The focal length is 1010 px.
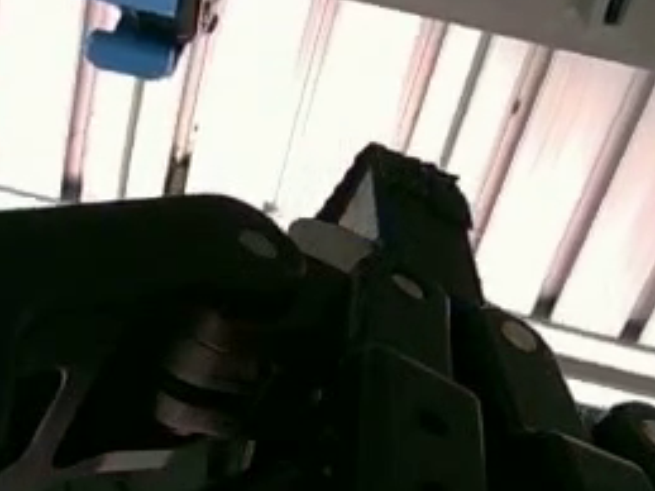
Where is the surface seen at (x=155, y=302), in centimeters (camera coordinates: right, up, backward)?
(-1.7, -0.6, -10.0)

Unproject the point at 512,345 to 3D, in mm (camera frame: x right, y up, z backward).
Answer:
(23, -13, -126)

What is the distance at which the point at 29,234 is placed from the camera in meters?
0.10

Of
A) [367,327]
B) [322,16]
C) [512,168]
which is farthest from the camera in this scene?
[512,168]

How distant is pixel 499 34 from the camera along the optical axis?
14.00 inches

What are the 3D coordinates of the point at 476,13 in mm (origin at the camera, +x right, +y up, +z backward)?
(52, 80, -352)

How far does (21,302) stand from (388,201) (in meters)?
0.08

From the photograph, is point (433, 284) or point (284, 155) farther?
point (284, 155)

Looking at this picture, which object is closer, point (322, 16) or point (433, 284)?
point (433, 284)

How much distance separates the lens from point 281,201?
1.323ft

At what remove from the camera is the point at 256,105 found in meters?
0.38

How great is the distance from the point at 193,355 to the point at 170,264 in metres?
0.01

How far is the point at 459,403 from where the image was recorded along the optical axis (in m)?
0.10

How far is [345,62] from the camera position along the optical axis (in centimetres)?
37.3

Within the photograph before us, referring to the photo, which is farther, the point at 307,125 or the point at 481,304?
the point at 307,125

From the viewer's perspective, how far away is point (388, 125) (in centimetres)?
38.4

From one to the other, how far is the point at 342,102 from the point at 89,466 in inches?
11.51

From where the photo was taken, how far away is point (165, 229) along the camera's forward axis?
0.353ft

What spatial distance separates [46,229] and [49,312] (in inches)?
0.49

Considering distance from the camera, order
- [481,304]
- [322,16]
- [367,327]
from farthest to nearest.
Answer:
1. [322,16]
2. [481,304]
3. [367,327]

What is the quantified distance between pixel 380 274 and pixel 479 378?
0.02m

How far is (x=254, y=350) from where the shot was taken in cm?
11.0
